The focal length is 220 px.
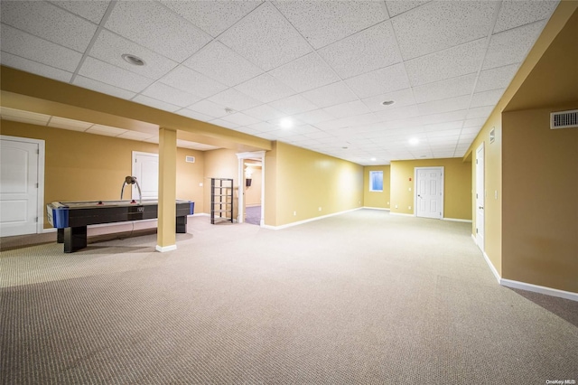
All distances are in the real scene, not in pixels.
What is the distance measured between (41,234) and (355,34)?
7804 mm

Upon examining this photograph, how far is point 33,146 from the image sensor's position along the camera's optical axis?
5316 mm

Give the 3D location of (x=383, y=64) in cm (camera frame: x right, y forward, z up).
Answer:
(98, 229, 133)

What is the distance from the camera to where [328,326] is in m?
2.01

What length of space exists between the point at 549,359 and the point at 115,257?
5406 millimetres

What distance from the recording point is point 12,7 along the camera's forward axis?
5.30 ft

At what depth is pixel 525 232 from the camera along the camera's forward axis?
2.78m

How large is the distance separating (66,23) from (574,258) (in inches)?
221

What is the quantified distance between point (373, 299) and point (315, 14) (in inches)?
110

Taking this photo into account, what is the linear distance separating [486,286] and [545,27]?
112 inches

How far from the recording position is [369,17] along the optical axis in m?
1.66

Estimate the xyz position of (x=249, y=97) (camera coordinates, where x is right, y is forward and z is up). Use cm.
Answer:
(-57, 318, 138)

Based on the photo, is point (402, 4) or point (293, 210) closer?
point (402, 4)

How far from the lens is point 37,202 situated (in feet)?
17.7

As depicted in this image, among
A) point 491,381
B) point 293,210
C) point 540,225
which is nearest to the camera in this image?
point 491,381

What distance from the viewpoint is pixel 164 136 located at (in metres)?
4.01

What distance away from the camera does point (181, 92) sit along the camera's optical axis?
308 centimetres

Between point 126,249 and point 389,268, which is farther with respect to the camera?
point 126,249

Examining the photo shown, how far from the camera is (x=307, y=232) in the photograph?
6.00m

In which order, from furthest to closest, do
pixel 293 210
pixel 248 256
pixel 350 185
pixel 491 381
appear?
pixel 350 185 > pixel 293 210 > pixel 248 256 > pixel 491 381

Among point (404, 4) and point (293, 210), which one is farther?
point (293, 210)

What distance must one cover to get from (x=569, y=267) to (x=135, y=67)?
547cm

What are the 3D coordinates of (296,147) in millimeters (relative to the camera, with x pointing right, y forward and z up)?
(248, 7090, 1442)
